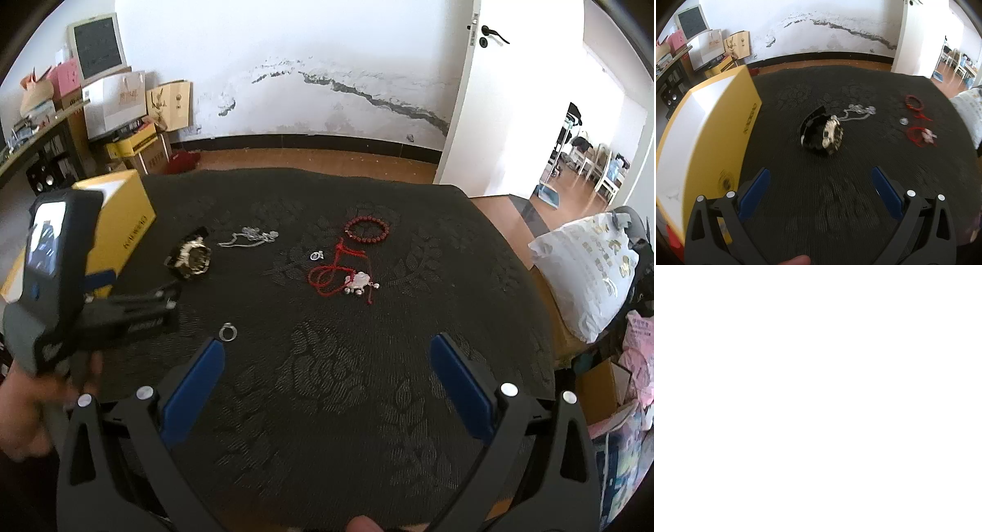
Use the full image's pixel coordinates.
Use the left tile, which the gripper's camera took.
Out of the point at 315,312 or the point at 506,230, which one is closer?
the point at 315,312

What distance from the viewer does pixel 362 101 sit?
128.9cm

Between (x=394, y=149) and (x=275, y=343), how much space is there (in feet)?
5.26

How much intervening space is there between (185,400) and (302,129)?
168.8cm

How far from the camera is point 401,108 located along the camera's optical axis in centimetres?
129.3

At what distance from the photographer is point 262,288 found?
30.9 centimetres

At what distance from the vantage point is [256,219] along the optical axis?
1.281 feet

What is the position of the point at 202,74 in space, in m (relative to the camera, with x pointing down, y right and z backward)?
(-1.258, -0.820, -1.105)

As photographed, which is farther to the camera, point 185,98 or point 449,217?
point 185,98

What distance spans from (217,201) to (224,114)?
140.3cm

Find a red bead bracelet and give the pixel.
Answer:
(366, 231)

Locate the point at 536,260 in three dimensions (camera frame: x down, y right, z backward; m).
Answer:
(-0.027, 0.716, -0.642)

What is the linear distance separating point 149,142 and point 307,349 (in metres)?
1.58

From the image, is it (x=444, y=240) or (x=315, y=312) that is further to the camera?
(x=444, y=240)

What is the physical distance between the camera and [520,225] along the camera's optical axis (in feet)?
3.98

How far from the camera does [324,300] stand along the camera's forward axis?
30.4 cm

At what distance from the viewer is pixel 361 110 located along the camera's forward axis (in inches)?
52.51

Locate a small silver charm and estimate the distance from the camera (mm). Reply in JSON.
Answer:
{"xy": [316, 256], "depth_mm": 347}

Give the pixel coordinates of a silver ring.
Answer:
(228, 332)

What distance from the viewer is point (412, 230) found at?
0.39 m
